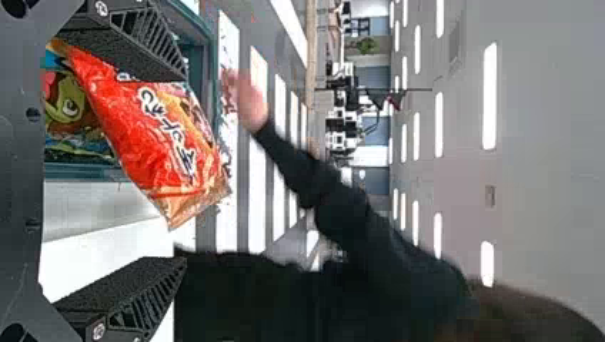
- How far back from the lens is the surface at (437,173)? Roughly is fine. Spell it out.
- Six hundred thirty-four centimetres
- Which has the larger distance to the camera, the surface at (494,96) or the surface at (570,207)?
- The surface at (494,96)
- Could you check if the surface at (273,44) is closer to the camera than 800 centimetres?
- Yes
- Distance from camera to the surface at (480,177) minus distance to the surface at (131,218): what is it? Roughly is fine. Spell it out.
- Three hundred sixty-one centimetres
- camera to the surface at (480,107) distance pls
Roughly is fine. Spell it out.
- Four hundred sixteen centimetres
